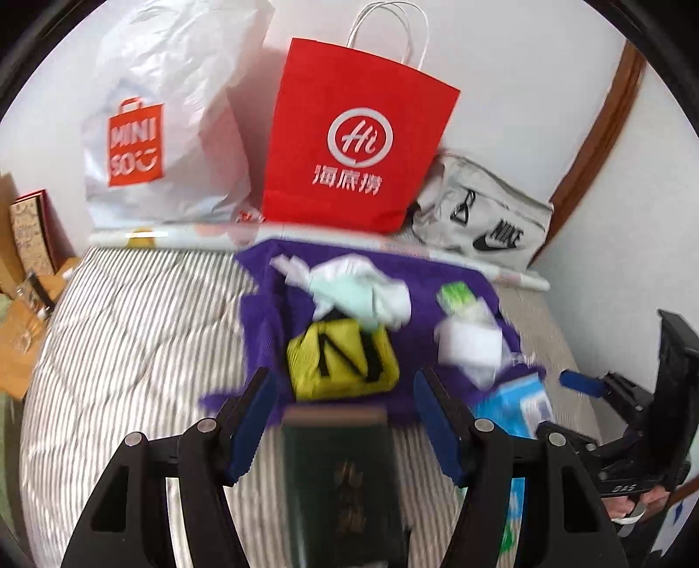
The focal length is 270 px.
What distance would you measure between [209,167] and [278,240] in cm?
12.5

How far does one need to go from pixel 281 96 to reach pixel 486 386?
1.419 feet

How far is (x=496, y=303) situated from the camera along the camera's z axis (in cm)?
36.7

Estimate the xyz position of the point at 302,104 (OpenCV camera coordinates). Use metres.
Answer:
(-0.051, -0.236, 0.253)

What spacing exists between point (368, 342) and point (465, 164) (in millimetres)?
331

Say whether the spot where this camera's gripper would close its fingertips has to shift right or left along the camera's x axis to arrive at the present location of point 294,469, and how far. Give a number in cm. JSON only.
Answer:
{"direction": "left", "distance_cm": 3.2}

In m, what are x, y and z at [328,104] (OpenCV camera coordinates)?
(-0.020, -0.237, 0.257)

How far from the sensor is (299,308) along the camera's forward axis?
0.966 ft

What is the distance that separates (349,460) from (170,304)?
243 mm

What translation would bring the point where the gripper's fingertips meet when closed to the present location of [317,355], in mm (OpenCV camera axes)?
(-25, 14, 110)

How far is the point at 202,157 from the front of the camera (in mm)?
233

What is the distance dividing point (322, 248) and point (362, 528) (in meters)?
0.294

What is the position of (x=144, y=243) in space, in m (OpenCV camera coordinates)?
(-0.257, -0.075, 0.266)

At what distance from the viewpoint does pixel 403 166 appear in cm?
33.8

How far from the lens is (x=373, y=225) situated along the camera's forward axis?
16.24 inches

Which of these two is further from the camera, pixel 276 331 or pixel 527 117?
pixel 527 117

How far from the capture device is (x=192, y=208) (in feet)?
0.911

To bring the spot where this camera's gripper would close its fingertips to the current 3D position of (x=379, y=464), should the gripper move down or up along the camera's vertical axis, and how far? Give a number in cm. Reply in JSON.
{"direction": "down", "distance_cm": 7.7}

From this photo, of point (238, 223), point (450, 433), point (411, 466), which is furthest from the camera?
point (238, 223)

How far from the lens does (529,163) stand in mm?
460

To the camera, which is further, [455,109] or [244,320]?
[455,109]

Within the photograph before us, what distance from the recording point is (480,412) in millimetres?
261

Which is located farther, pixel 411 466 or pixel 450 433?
pixel 411 466

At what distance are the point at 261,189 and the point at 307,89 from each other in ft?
0.546

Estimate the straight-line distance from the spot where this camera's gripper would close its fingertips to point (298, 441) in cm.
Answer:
7.0

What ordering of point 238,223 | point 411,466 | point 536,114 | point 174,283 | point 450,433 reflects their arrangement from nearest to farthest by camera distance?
1. point 450,433
2. point 411,466
3. point 174,283
4. point 238,223
5. point 536,114

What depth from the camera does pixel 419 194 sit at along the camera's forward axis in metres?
0.412
